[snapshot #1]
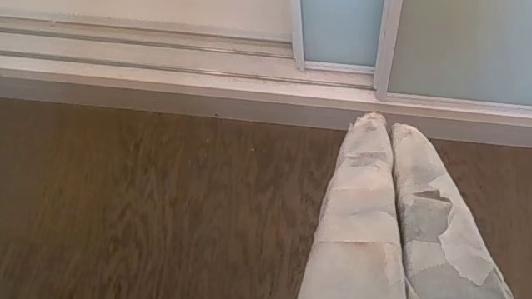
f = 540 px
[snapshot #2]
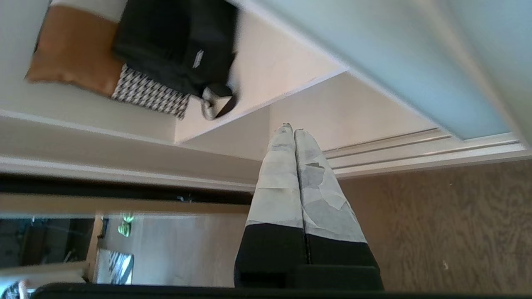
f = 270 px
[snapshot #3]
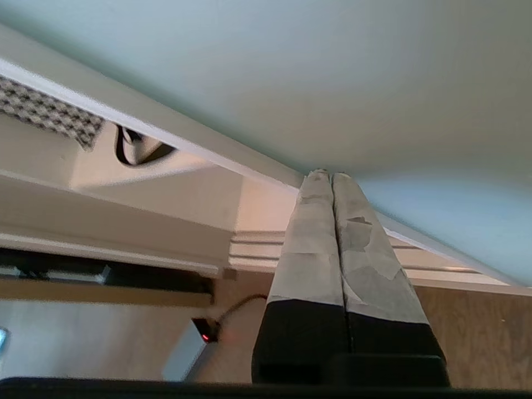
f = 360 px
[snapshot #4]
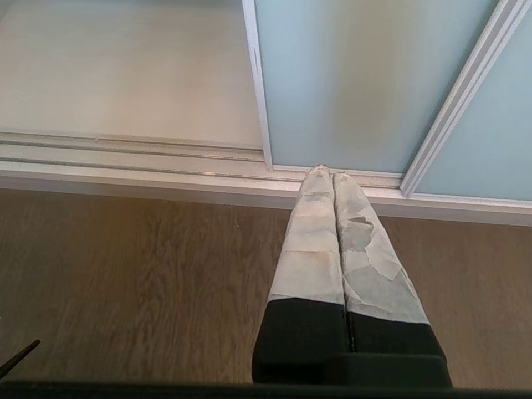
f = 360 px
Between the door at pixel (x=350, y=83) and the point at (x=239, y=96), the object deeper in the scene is the point at (x=239, y=96).
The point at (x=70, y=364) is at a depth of 67 centimeters.
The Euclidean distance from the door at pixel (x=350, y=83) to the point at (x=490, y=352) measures 56 centimeters.
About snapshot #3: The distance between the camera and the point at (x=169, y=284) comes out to 110 centimeters.
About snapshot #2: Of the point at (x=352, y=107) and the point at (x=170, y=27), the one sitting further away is the point at (x=352, y=107).
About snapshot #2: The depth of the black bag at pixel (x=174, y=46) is 69 centimeters.
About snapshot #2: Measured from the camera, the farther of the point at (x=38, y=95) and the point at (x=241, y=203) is the point at (x=241, y=203).
